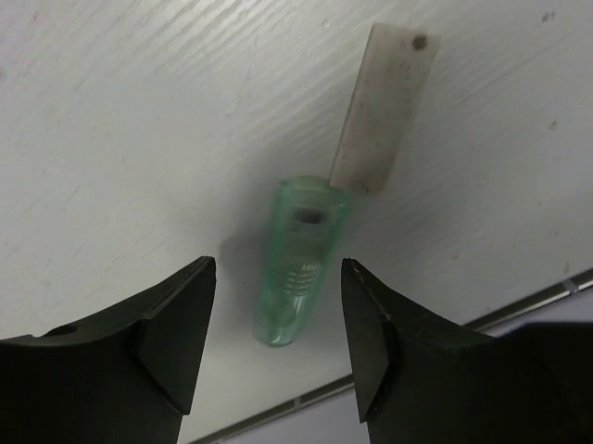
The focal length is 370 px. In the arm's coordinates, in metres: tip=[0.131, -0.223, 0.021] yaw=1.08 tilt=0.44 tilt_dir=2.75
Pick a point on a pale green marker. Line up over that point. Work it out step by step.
Pale green marker: at (301, 268)
Where the gripper would land: (276, 266)
Error right in the picture: about 0.010 m
Error up in the picture: about 0.000 m
Picture right, in the arm's axes = (cos(yaw), sin(yaw)) = (cos(1.08), sin(1.08)) = (0.471, 0.882)
Picture up, in the arm's axes = (-sin(yaw), cos(yaw)) = (-0.882, 0.471)
Move = error right * picture right + error up * picture up = 0.010 * (0.471, 0.882) + 0.000 * (-0.882, 0.471) = (0.005, 0.009) m
New position = tip + move = (0.131, -0.223) + (0.005, 0.009) = (0.136, -0.214) m
Length of the move = sqrt(0.005^2 + 0.009^2) = 0.010 m
Lined up before moving (within 0.02 m)? 0.010 < 0.02, so yes
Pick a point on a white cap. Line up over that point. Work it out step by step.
White cap: at (380, 111)
Where the gripper would land: (276, 266)
Error right in the picture: about 0.035 m
Error up in the picture: about 0.061 m
Picture right, in the arm's axes = (cos(yaw), sin(yaw)) = (cos(1.08), sin(1.08)) = (0.471, 0.882)
Picture up, in the arm's axes = (-sin(yaw), cos(yaw)) = (-0.882, 0.471)
Move = error right * picture right + error up * picture up = 0.035 * (0.471, 0.882) + 0.061 * (-0.882, 0.471) = (-0.037, 0.060) m
New position = tip + move = (0.131, -0.223) + (-0.037, 0.060) = (0.094, -0.163) m
Length of the move = sqrt((-0.037)^2 + 0.060^2) = 0.070 m
Lined up before moving (within 0.02 m)? 0.070 >= 0.02, so no
